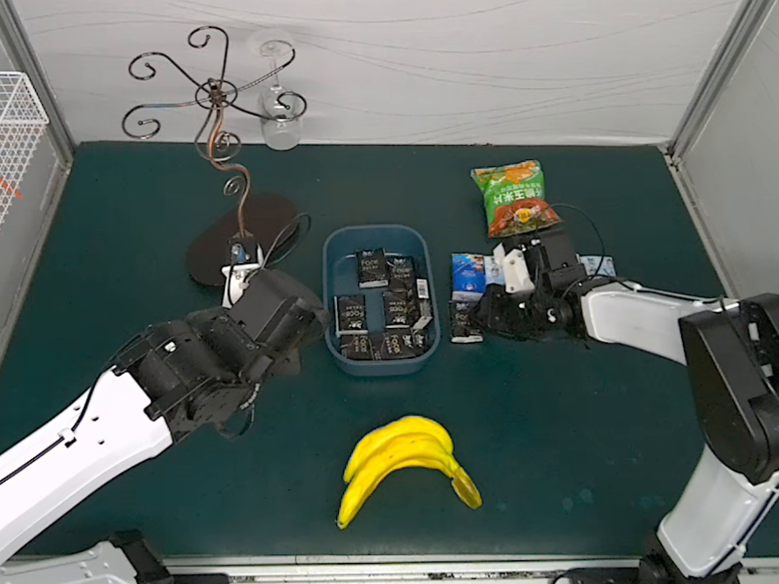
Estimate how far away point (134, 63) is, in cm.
87.9
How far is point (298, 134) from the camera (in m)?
1.015
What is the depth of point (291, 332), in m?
0.563
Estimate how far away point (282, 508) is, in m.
0.831
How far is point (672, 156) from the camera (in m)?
1.252
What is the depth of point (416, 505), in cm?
82.3
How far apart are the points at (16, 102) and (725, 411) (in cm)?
77.9
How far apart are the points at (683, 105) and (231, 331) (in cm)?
103.6
